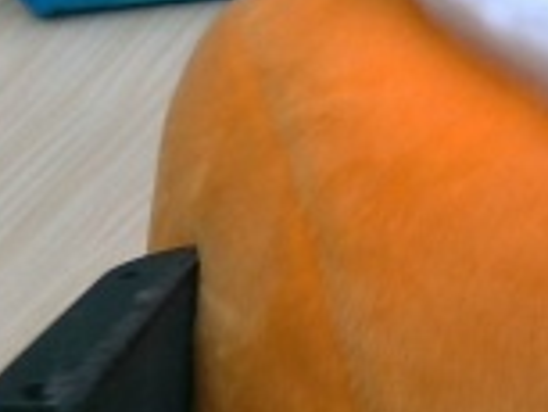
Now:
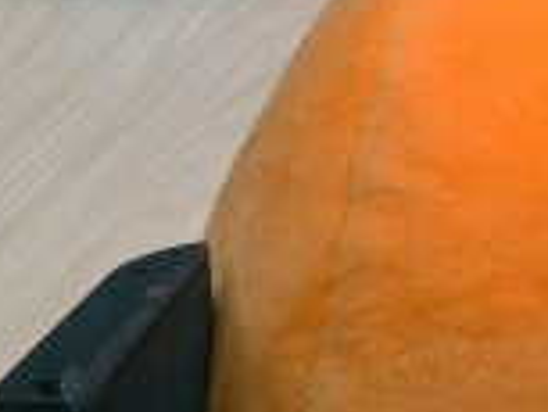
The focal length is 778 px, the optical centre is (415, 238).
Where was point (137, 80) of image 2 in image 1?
[102, 127]
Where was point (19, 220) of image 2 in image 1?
out of view
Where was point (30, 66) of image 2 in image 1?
out of view
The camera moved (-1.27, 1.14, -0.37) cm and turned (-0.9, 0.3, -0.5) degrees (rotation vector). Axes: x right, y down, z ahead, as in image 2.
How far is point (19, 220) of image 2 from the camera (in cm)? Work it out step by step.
Match in image 1: out of view, so can't triangulate
Estimated depth ≈ 22.6 cm
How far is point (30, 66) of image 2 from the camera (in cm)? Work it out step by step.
Match in image 1: out of view, so can't triangulate
Estimated depth ≈ 27.7 cm
